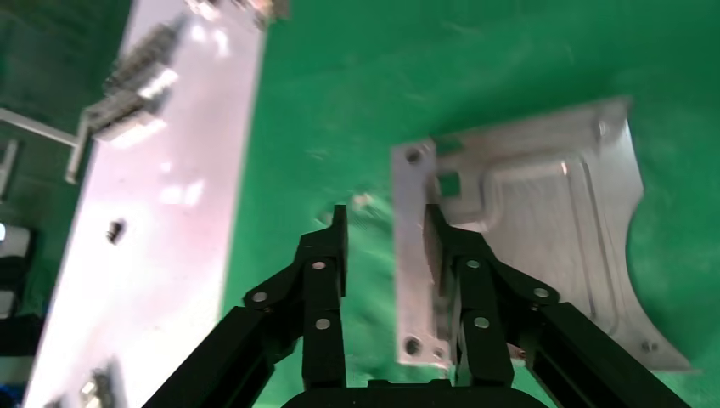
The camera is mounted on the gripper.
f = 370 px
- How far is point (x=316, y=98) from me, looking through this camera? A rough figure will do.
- 31 centimetres
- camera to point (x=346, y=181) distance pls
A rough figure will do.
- 27 centimetres
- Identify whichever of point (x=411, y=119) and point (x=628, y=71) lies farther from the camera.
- point (x=411, y=119)
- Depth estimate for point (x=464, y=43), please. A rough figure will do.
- 26 centimetres
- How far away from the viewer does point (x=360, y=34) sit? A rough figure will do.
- 31 centimetres
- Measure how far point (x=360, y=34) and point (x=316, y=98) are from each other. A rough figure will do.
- 6 centimetres
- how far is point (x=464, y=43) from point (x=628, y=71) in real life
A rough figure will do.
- 10 centimetres
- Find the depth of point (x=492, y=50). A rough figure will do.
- 25 centimetres
